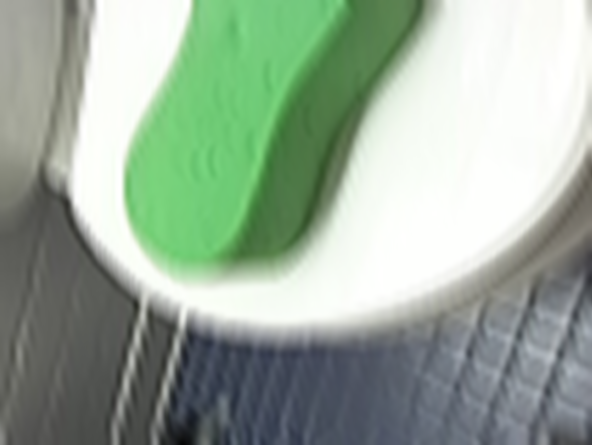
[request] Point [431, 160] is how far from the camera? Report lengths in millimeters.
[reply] Approx. 261 millimetres.
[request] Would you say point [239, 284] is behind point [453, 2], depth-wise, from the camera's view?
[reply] Yep.
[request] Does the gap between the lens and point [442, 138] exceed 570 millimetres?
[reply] Nope.
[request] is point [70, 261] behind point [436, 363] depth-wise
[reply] Yep.
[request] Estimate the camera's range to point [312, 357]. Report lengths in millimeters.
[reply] Approx. 847 millimetres.
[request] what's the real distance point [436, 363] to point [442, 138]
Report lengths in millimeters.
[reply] Approx. 531 millimetres.
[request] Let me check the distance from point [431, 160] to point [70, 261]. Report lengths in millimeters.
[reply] Approx. 722 millimetres.
